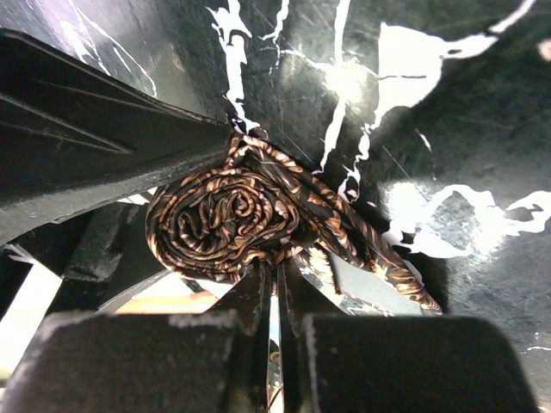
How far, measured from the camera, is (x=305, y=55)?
0.261 feet

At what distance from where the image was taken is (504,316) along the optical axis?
0.375ft

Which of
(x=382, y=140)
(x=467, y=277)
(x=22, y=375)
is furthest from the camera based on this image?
(x=467, y=277)

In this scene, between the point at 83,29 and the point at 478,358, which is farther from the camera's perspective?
the point at 83,29

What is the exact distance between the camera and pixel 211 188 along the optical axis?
128 mm

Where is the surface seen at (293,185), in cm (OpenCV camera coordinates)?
(0.5, -0.9, 11.8)

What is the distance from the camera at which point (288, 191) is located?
122 mm

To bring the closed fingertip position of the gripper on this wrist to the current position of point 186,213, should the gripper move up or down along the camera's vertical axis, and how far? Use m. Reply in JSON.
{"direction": "up", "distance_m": 0.018}

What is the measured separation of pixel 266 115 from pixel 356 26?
0.048 meters

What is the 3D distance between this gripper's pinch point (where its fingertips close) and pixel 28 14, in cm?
17.1

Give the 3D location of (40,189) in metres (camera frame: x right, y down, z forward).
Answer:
(-0.067, -0.006, 0.093)

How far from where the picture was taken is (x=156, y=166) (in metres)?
0.104

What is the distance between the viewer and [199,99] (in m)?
0.128

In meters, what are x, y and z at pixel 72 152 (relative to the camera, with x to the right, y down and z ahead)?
(-0.061, -0.017, 0.099)

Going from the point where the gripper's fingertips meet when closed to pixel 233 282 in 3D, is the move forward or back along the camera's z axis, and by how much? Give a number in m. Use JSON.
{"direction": "back", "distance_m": 0.020}

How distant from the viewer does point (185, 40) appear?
0.104 m

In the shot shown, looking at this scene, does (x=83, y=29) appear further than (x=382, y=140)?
Yes

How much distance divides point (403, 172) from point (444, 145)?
0.64 inches

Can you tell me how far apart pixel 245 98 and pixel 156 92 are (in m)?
0.060

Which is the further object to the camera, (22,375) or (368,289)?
(368,289)

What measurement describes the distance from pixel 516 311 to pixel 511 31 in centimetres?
9.2

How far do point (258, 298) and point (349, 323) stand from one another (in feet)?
0.193

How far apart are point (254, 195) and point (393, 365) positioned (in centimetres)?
10.1

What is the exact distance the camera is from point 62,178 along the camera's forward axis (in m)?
0.096

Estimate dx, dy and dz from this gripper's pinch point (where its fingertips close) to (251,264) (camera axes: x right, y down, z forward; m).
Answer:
(-0.008, 0.001, -0.025)

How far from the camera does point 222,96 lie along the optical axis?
0.383 feet

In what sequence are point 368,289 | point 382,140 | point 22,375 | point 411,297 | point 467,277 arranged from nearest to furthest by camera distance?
point 22,375 → point 382,140 → point 467,277 → point 411,297 → point 368,289
